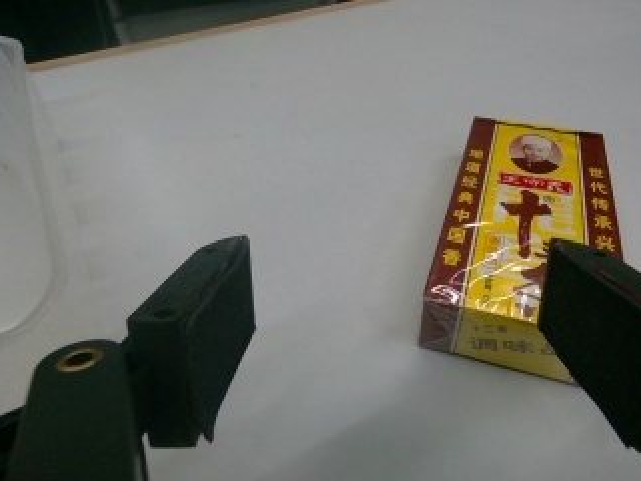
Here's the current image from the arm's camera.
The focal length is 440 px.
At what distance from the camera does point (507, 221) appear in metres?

0.146

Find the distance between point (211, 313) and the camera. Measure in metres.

0.077

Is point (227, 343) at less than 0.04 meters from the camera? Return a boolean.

False

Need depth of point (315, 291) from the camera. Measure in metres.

0.162

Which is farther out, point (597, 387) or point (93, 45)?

point (93, 45)

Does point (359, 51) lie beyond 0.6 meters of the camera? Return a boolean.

False

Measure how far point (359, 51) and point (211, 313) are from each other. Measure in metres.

0.314

